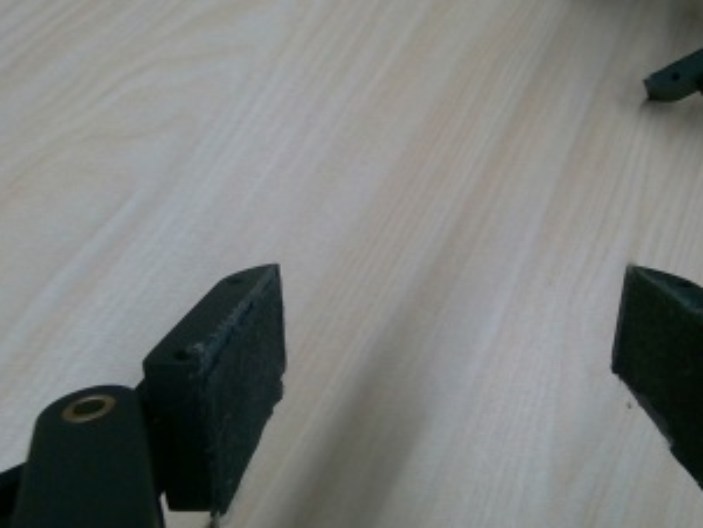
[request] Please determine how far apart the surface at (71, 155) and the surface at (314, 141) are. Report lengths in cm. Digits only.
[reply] 7.7
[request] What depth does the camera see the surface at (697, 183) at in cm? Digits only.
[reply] 20.3
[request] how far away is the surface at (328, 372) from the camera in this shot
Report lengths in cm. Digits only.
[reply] 15.4
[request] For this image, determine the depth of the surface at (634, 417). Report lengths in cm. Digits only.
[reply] 16.0
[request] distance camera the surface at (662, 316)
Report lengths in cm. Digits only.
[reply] 8.1
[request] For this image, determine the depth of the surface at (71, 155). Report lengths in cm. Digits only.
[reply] 17.0
